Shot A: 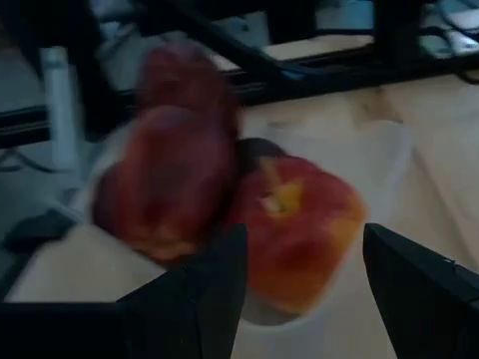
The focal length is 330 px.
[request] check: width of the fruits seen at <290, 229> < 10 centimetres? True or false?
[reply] True.
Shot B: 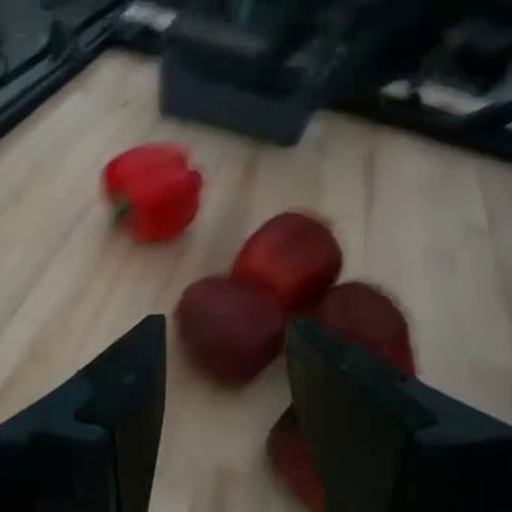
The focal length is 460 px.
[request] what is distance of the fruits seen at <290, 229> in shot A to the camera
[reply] ~14.3 centimetres.
